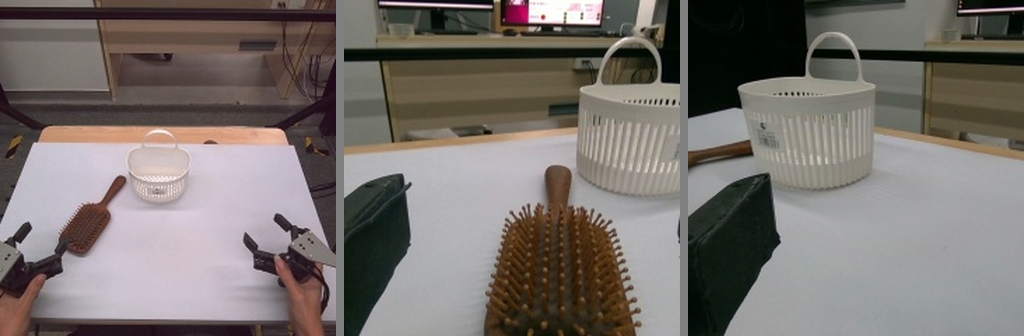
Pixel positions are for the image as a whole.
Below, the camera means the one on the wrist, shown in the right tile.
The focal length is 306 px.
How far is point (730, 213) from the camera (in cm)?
7.2
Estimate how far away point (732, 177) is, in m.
0.361
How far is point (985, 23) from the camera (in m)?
2.021
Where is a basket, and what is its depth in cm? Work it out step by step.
Pixel: (809, 133)
Opposite edges: (749, 129), (875, 99)
Size in pixels = √((875 - 749)² + (129 - 99)²) = 130 px
True size ≈ 13.8 cm
Depth = focal length × true size / size in pixels = 306 × 13.8 / 130 = 32.5 cm
